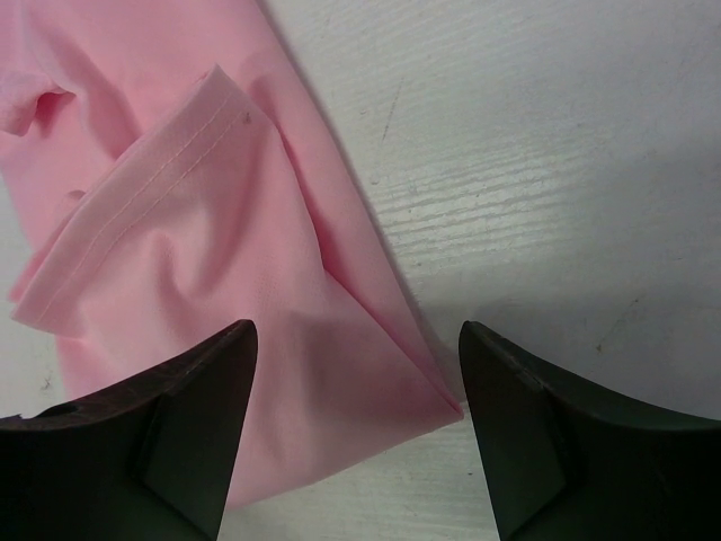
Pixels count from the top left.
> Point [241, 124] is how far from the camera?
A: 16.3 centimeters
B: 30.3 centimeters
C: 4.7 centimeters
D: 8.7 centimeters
A
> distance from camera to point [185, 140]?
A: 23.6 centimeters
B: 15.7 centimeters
B
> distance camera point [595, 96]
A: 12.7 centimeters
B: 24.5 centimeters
A
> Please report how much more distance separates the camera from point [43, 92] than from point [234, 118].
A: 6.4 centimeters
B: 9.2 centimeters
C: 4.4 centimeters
A
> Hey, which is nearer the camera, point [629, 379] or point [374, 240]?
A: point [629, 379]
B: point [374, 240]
A
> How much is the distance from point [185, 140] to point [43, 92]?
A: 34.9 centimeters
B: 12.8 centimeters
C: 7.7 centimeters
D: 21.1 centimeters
B
